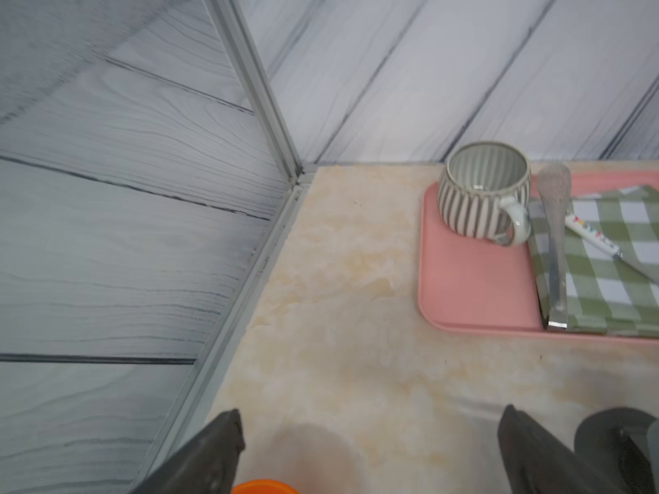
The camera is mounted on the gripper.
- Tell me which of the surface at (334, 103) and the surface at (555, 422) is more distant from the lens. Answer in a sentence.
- In terms of distance to the camera, between the surface at (334, 103) and the surface at (555, 422) the larger belongs to the surface at (334, 103).
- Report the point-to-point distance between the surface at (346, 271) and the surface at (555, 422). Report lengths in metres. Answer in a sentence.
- Measured in 3D, the distance from the surface at (346, 271) to the surface at (555, 422) is 0.243m.
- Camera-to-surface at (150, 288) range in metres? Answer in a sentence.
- The estimated depth of the surface at (150, 288) from the camera is 0.345m.
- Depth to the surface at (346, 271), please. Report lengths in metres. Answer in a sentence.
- Relative to the camera, the surface at (346, 271) sits at a depth of 0.347m.
